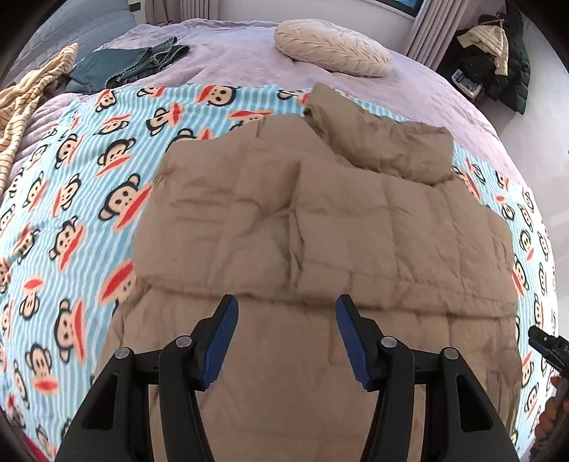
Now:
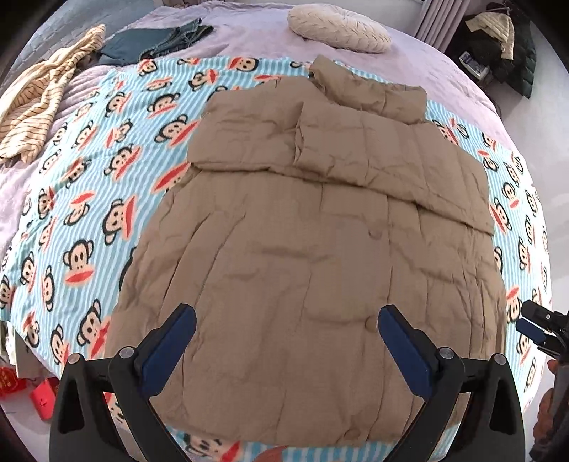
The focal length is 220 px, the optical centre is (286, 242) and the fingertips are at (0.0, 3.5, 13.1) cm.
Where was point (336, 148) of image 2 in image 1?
[354, 252]
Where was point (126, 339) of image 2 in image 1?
out of view
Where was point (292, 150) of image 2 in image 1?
[285, 258]
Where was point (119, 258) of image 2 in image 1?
[80, 383]
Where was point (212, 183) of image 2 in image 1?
[170, 310]
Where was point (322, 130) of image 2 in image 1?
[332, 218]
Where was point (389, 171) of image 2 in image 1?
[423, 279]
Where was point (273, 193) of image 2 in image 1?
[260, 338]
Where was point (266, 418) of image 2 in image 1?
out of view
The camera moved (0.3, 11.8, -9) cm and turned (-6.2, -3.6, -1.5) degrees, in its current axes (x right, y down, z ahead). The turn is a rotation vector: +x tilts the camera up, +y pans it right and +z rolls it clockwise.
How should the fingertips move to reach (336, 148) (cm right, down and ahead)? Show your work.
In image 1: (354, 252)
Lens distortion: too large to triangulate
Estimated depth ≈ 27.1 cm
Right of the camera ≈ 6.7 cm
Down from the camera ≈ -12.7 cm
Offset = (right, down, depth) - fingertips = (6.7, -12.7, 27.1) - (0.0, 3.5, 13.1) = (6.7, -16.2, 14.0) cm
Would closing now pinch that exact spot? no
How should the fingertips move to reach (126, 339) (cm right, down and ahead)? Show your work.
In image 1: out of view, so can't triangulate
Estimated depth ≈ 18.0 cm
Right of the camera ≈ -18.0 cm
Down from the camera ≈ 10.9 cm
Offset = (right, down, depth) - fingertips = (-18.0, 10.9, 18.0) - (0.0, 3.5, 13.1) = (-18.0, 7.4, 4.9) cm
Would closing now pinch that exact spot? no
